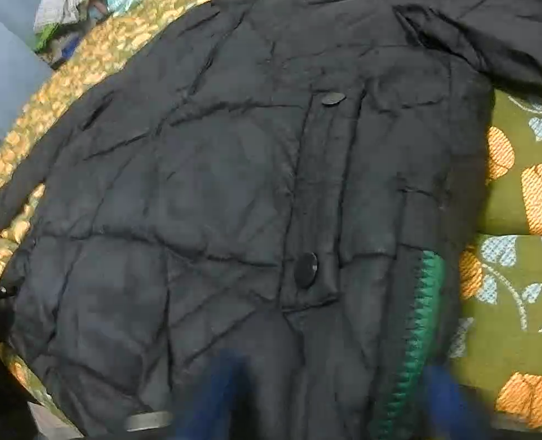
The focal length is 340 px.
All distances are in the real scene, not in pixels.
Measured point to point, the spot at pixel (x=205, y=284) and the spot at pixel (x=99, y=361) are 7.0 cm apart.
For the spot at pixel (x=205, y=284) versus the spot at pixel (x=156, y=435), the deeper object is the spot at pixel (x=205, y=284).
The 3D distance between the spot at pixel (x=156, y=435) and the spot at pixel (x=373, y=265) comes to 8.2 cm.
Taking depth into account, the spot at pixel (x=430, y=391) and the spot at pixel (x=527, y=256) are 9.5 cm apart.
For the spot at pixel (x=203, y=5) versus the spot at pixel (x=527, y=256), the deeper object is the spot at pixel (x=203, y=5).
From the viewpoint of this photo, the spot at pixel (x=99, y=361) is 14.3 cm away.
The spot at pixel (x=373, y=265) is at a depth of 10.4 cm.
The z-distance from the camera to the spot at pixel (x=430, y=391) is 8.1 cm.
